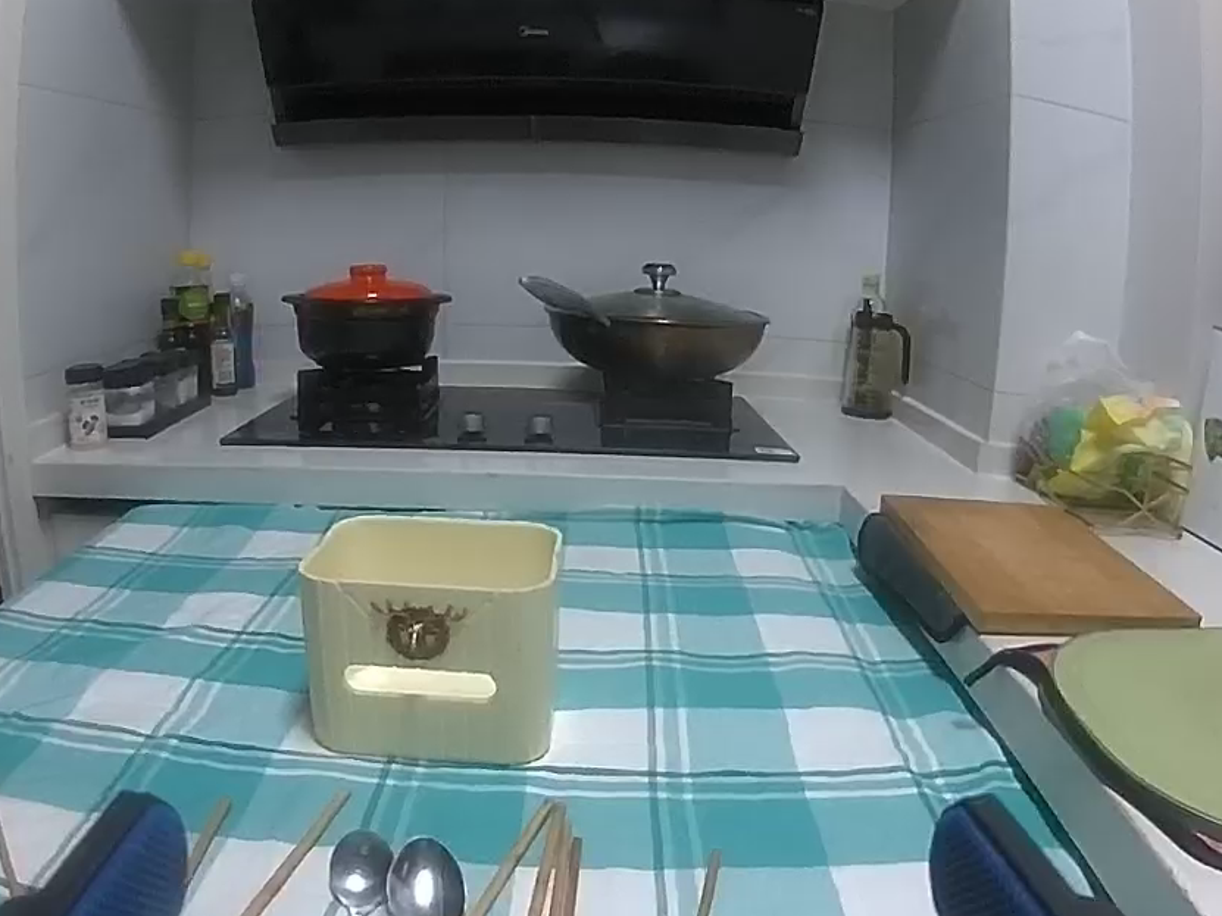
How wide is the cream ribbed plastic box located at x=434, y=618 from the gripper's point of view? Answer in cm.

15.8cm

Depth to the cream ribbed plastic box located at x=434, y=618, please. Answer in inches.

21.2in

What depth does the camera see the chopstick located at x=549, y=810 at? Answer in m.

0.522m

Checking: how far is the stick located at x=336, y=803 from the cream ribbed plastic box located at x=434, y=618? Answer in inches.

5.1in

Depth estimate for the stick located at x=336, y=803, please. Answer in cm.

51.9cm

